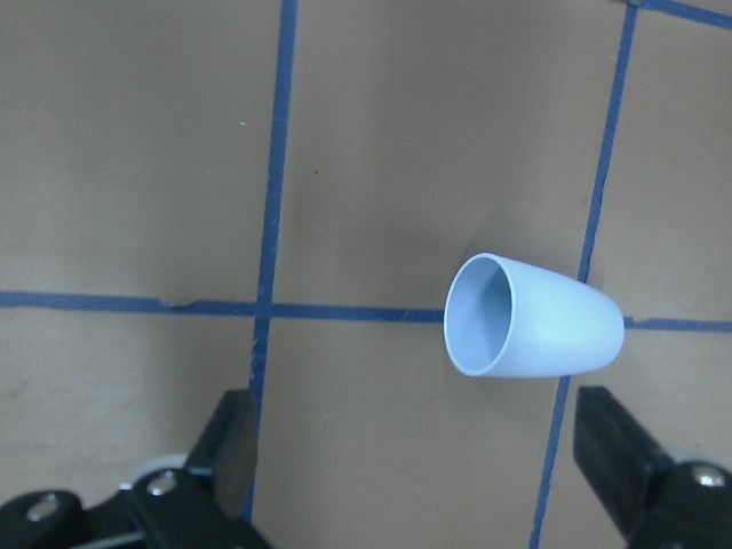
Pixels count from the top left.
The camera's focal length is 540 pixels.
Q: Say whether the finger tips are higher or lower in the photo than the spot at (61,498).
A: In the photo, the finger tips appear higher than the spot at (61,498).
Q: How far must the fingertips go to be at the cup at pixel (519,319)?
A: It measures 17.6 cm.
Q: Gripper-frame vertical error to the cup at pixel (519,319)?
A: Go 2.2 cm down.
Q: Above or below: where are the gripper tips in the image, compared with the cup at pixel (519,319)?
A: In the image, the gripper tips are below the cup at pixel (519,319).
